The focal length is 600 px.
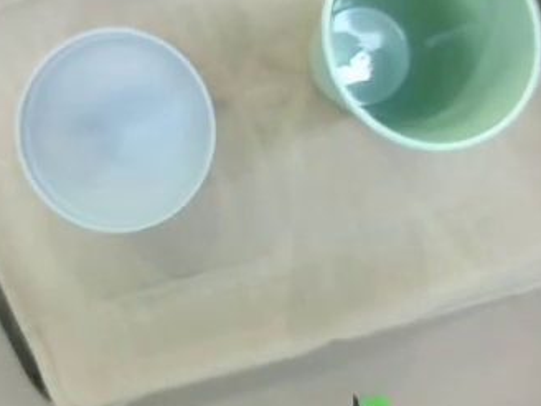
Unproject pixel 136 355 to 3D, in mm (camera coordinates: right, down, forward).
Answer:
(-91, 105, 393)

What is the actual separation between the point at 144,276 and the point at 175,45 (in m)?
0.153

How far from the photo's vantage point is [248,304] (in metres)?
0.395

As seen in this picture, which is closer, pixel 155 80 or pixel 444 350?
pixel 155 80

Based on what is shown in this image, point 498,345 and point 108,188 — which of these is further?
point 498,345

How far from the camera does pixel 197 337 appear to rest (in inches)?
15.49

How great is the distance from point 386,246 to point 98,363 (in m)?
0.214

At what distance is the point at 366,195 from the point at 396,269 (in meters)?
0.056

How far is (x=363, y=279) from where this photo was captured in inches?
15.82

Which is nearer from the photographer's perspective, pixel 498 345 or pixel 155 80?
pixel 155 80

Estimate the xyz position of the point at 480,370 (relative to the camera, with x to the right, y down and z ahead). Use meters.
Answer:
(0.170, 0.131, 0.447)

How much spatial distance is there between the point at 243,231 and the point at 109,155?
0.327 feet

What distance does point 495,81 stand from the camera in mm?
252

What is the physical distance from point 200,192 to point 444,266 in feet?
0.582

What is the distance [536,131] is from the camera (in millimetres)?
411

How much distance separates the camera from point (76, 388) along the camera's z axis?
0.393 meters

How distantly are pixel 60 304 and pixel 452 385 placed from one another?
0.998ft

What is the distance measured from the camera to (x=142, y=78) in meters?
0.347

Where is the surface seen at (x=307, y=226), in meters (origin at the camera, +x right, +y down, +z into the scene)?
(0.025, 0.016, 0.395)

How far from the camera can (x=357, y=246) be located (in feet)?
1.311

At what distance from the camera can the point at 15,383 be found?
1.305ft
